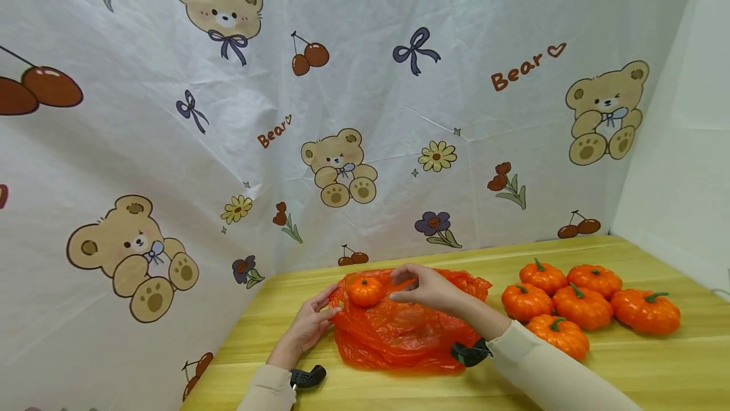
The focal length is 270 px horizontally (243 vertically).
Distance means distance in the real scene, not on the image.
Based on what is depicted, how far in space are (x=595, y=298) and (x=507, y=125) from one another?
16.27 inches

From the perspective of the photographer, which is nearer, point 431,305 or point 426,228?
point 431,305

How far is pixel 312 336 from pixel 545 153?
69.0cm

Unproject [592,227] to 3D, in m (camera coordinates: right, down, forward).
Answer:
(0.600, 0.062, 0.695)

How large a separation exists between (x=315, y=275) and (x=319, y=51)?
67.1cm

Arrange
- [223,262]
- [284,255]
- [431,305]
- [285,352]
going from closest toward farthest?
1. [431,305]
2. [285,352]
3. [223,262]
4. [284,255]

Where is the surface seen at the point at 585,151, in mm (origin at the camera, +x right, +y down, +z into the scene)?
(520, -138, 621)

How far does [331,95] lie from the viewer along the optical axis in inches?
24.53

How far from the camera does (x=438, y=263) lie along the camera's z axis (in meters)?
0.713

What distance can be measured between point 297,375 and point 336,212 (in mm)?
430

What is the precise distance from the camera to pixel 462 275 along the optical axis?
584mm

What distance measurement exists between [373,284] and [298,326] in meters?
0.200

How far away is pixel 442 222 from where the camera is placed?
73.2 cm

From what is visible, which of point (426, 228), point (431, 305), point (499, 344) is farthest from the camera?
point (426, 228)

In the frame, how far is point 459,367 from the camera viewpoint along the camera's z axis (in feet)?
1.460

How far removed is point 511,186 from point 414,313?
1.365ft

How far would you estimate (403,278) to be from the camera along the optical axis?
1.765 feet

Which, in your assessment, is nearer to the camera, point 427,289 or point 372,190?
point 427,289

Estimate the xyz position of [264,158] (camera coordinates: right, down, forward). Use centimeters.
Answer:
(-26.0, -13.9, 72.0)

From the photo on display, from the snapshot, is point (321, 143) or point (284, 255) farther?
point (284, 255)

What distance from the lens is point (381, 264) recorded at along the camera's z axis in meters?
0.778

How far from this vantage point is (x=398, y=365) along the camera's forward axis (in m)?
0.467

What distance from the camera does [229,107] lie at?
25.23 inches
